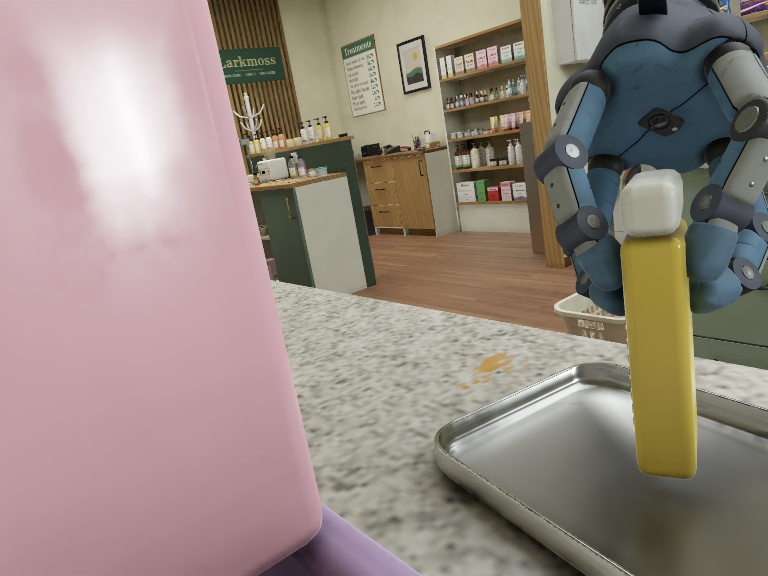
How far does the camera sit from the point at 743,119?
0.225 m

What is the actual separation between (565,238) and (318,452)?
220 mm

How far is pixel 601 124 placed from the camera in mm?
303

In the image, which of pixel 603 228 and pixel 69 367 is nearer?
pixel 69 367

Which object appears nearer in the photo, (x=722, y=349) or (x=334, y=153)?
(x=722, y=349)

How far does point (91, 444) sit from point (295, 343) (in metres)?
0.536

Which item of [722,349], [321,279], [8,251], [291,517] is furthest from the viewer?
[321,279]

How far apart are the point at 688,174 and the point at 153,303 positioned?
1.757 metres

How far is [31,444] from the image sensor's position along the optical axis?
0.233 feet

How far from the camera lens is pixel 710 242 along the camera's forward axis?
0.740 feet

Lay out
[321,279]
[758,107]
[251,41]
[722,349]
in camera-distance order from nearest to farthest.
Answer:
[758,107] → [722,349] → [321,279] → [251,41]

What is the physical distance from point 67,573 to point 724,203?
239 mm

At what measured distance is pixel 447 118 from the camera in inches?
221.69

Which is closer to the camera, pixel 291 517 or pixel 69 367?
pixel 69 367

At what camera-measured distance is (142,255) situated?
7.7cm

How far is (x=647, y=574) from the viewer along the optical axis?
236mm

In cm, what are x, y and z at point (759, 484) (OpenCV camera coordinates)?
(17.9, 9.4, 27.6)

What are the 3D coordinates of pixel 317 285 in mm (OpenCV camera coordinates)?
(-464, -17, 4039)

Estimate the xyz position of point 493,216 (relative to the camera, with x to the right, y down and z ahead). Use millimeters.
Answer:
(1043, -681, 5514)

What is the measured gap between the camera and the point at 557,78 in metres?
3.685

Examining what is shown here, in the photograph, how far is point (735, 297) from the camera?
0.830 ft

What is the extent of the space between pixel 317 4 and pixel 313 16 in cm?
16.0

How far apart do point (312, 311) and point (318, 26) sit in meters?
7.042
